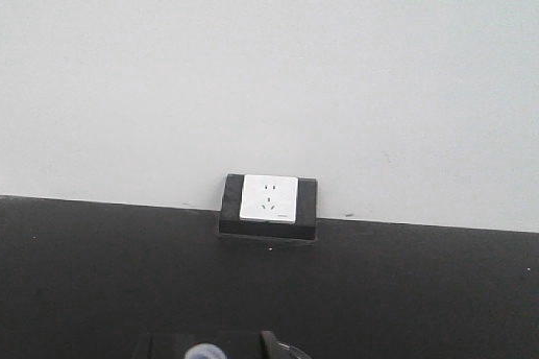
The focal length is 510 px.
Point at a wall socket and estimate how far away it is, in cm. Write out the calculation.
Pixel: (269, 198)
Endpoints: (242, 196), (296, 200)
Size in the image = sqrt((296 - 242)^2 + (200 - 196)^2) = 54 px
Real size: about 8.4 cm
Distance = focal length * real size / size in the image = 510 * 8.4 / 54 = 79.3 cm
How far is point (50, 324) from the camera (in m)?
0.588
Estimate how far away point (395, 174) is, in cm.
80.8
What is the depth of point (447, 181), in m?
0.799
